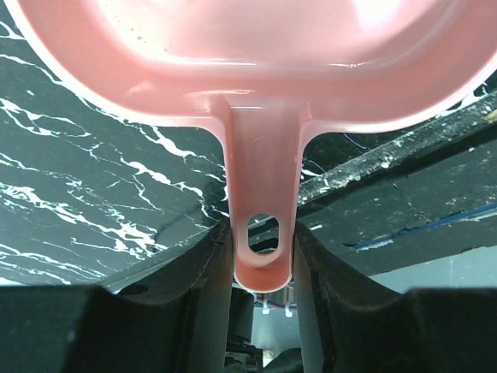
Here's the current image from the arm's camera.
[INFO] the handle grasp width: 2.5 centimetres.
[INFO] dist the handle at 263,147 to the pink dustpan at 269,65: 2.9 centimetres.
